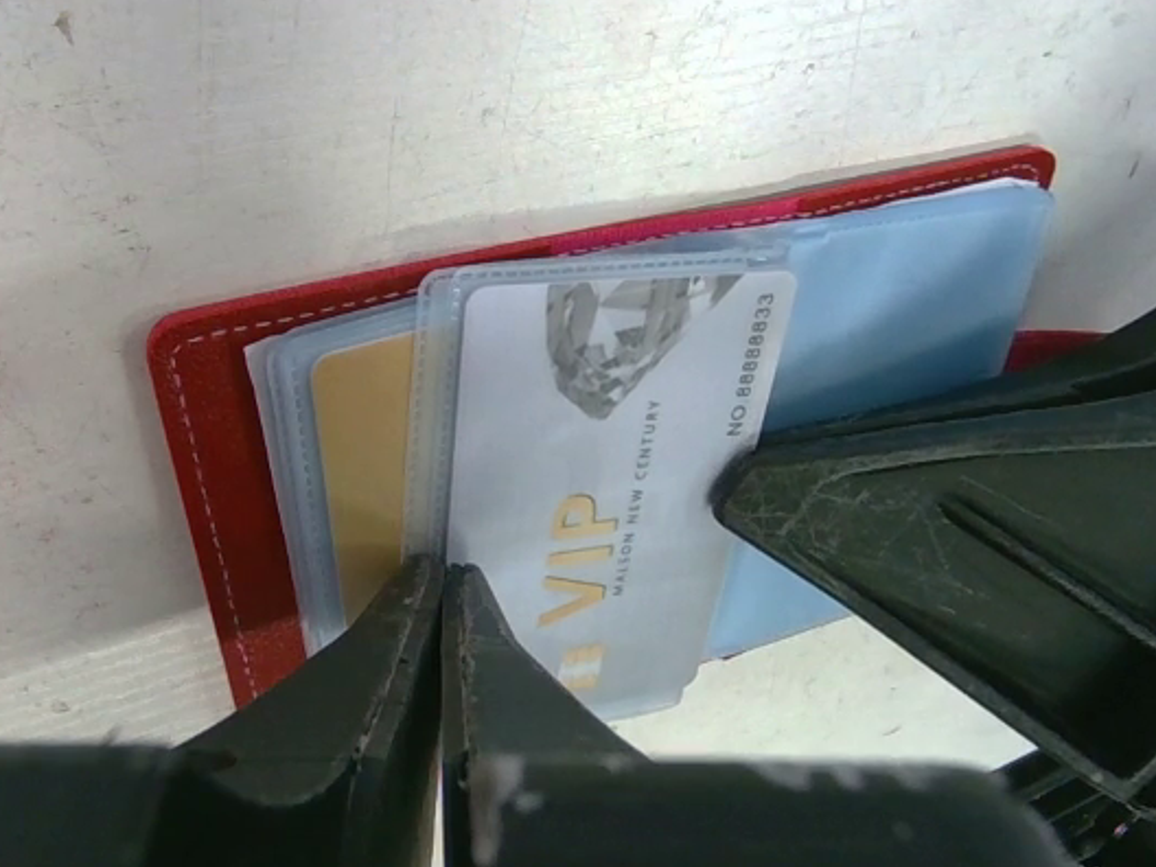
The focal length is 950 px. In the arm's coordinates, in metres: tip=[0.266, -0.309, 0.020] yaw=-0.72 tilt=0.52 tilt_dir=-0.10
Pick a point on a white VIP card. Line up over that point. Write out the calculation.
White VIP card: at (618, 366)
Where the gripper would land: (412, 534)
Gap right in the image: about 0.030 m
Gap up in the image: about 0.029 m
Image right, in the arm's axes = (cos(yaw), sin(yaw)) = (cos(-0.72), sin(-0.72)) = (0.752, -0.659)
Image up, in the arm's axes = (-sin(yaw), cos(yaw)) = (0.659, 0.752)
Move = gap right * image right + gap up * image up = 0.030 * (0.752, -0.659) + 0.029 * (0.659, 0.752) = (0.042, 0.002) m
Target = tip + move = (0.266, -0.309) + (0.042, 0.002) = (0.308, -0.307) m
Distance to move = sqrt(0.042^2 + 0.002^2) = 0.042 m
Lined up already (within 0.02 m)? 0.042 >= 0.02, so no
